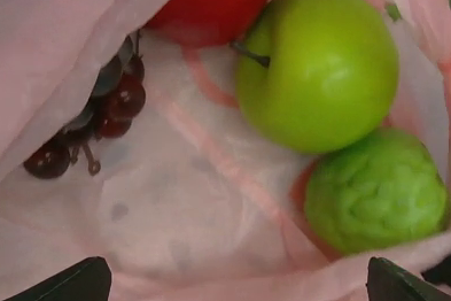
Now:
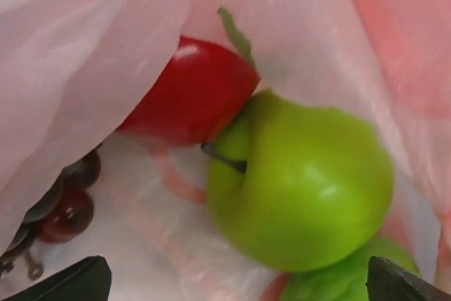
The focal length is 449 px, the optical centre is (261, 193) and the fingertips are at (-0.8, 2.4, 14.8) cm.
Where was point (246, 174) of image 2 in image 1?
[269, 68]
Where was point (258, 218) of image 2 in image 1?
[282, 107]
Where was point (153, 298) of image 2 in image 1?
[194, 193]
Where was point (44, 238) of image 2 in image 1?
[101, 131]
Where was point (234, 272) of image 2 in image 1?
[265, 168]
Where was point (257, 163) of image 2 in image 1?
[279, 56]
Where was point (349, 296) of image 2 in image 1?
[368, 170]
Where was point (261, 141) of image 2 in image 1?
[281, 34]
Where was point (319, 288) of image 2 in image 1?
[341, 169]
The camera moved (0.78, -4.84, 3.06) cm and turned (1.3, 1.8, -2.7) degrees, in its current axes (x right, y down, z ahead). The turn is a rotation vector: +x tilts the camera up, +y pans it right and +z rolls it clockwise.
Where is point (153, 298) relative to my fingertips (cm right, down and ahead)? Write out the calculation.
Match in image 1: (194, 193)
Lens distortion: small
With the camera's turn undone = (194, 193) rotated by (-1.3, -1.8, 2.7) degrees = (179, 200)
Shift in y = 200 - 298 = -98 px
Pixels from centre = 200 - 193 = 7 px
Depth = (focal length × move down - pixels from centre × move ahead) / shift = (449 × (-4.84) - 7 × 3.06) / (-98) = (-2173.16 - 21.42) / (-98) = -2194.58 / (-98) = 22.4 cm
Right of the camera = (x - centre x) × depth / focal length = (153 - 261) × 22.4 / 449 = -5.4 cm
Down from the camera = (y - centre y) × depth / focal length = (298 - 193) × 22.4 / 449 = 5.2 cm
From the fingertips = (right, down, depth) - fingertips = (-5.4, 5.2, 22.4) - (-0.8, 2.4, 14.8) = (-4.6, 2.8, 7.6) cm
If I closed now, would that point be between the fingertips? no
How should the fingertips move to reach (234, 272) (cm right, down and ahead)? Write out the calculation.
Match in image 1: (265, 168)
Lens distortion: small
With the camera's turn undone = (265, 168) rotated by (-1.3, -1.8, 2.7) degrees = (252, 178)
Shift in y = 178 - 272 = -94 px
Pixels from centre = 178 - 193 = -15 px
Depth = (focal length × move down - pixels from centre × move ahead) / shift = (449 × (-4.84) - (-15) × 3.06) / (-94) = (-2173.16 - (-45.9)) / (-94) = -2127.26 / (-94) = 22.6 cm
Right of the camera = (x - centre x) × depth / focal length = (234 - 261) × 22.6 / 449 = -1.4 cm
Down from the camera = (y - centre y) × depth / focal length = (272 - 193) × 22.6 / 449 = 4.0 cm
From the fingertips = (right, down, depth) - fingertips = (-1.4, 4.0, 22.6) - (-0.8, 2.4, 14.8) = (-0.6, 1.6, 7.8) cm
If I closed now, would that point be between the fingertips? no
